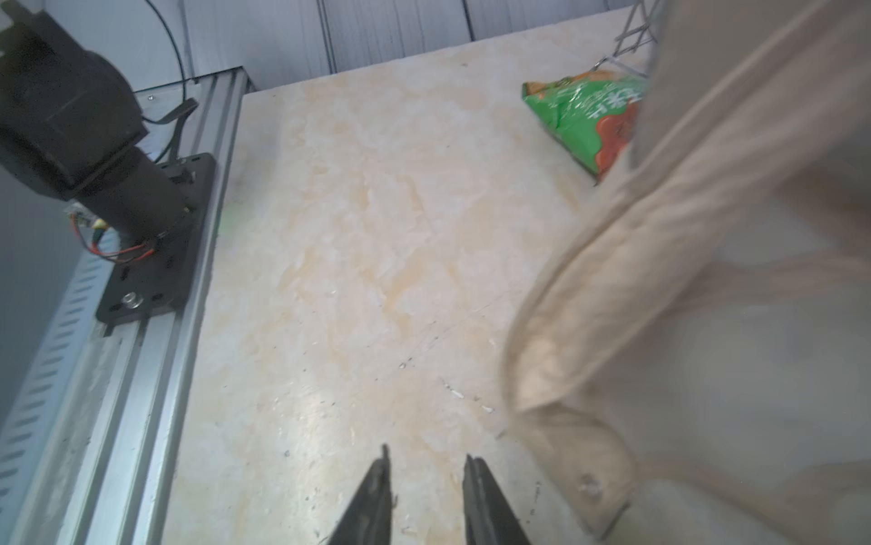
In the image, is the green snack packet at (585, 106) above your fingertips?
Yes.
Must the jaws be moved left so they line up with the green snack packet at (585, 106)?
No.
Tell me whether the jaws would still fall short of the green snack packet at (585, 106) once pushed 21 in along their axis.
No.
